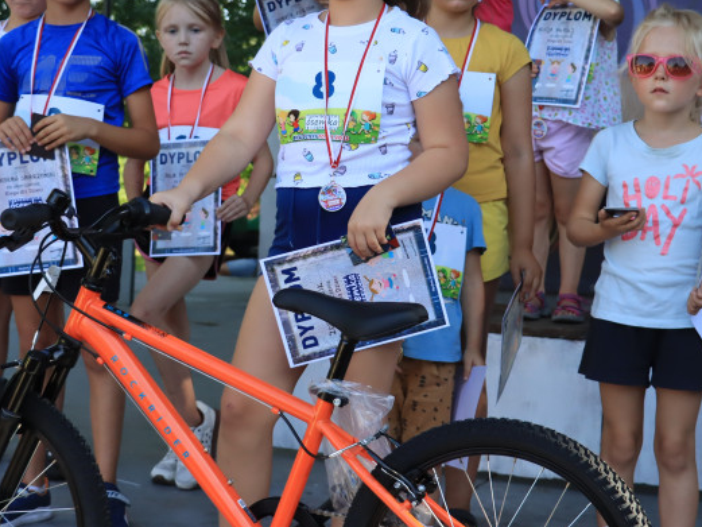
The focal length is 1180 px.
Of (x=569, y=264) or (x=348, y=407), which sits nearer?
(x=348, y=407)

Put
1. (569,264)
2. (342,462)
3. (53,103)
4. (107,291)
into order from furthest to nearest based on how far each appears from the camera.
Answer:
1. (569,264)
2. (53,103)
3. (107,291)
4. (342,462)

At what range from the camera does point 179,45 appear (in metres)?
4.34

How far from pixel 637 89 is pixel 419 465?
1341mm

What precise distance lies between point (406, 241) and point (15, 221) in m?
0.85

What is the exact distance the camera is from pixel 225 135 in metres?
2.86

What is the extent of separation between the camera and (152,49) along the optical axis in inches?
746

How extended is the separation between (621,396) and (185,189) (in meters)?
1.35

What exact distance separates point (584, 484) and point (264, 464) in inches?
35.2

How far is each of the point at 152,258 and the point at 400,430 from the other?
1.34m

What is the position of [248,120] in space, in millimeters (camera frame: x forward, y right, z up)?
(2875, -250, 349)

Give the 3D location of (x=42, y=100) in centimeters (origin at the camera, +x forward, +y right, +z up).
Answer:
(360, -95, 50)

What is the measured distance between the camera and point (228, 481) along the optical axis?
270cm

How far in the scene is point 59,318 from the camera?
367cm

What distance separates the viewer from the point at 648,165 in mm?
3168

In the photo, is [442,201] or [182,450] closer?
[182,450]

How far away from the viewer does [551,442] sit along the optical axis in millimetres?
2363

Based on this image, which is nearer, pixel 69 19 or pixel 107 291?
pixel 107 291

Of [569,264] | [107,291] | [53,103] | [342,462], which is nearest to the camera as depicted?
[342,462]

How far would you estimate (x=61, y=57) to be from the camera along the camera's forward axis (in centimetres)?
362

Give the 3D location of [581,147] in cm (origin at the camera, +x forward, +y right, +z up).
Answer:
(472, 92, 46)

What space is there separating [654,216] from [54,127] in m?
1.70

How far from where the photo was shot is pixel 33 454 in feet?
9.00
